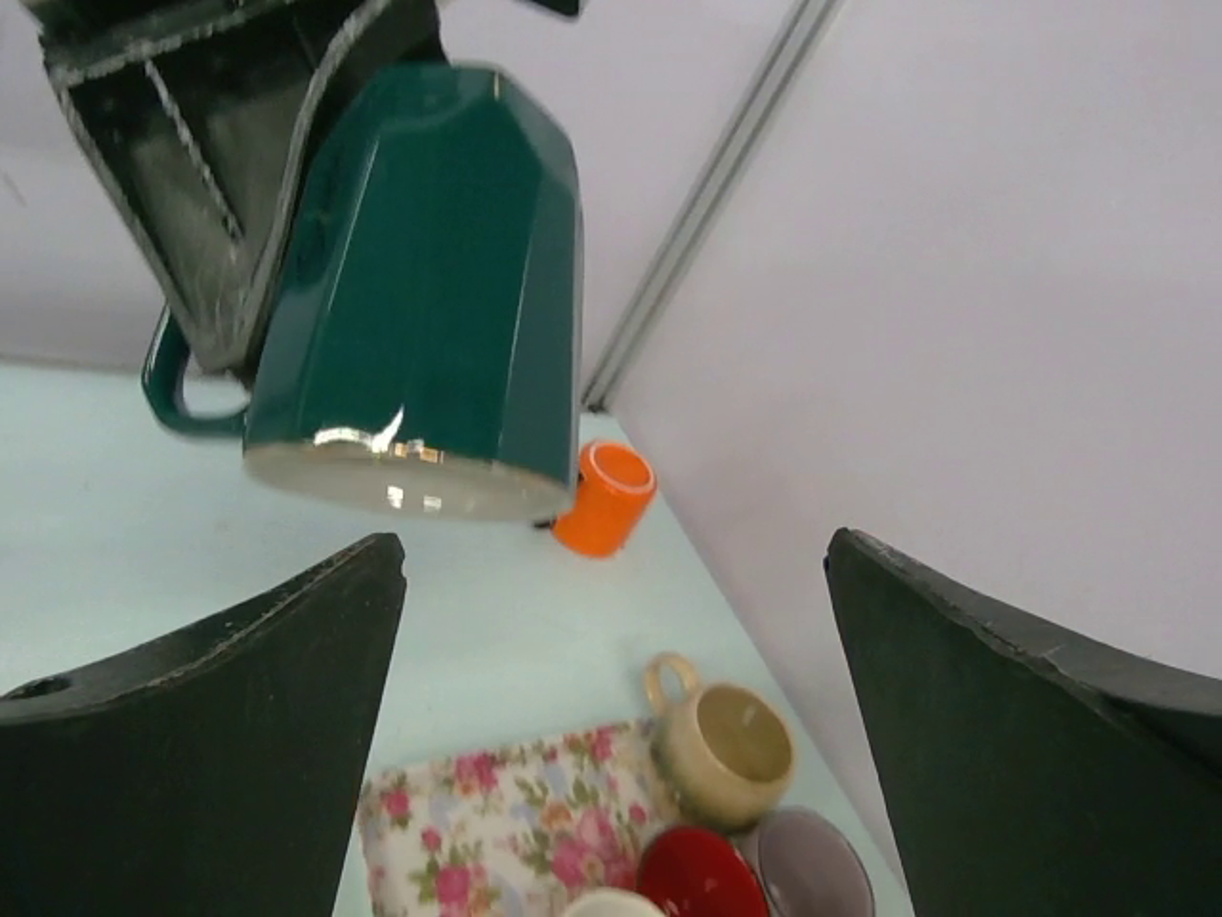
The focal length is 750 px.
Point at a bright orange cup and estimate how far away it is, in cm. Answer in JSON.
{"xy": [606, 501], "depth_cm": 69.0}
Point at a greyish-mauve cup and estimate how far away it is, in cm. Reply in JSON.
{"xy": [812, 864], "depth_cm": 49.5}
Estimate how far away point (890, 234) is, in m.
0.649
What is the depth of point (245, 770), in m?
0.089
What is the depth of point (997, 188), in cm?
57.6
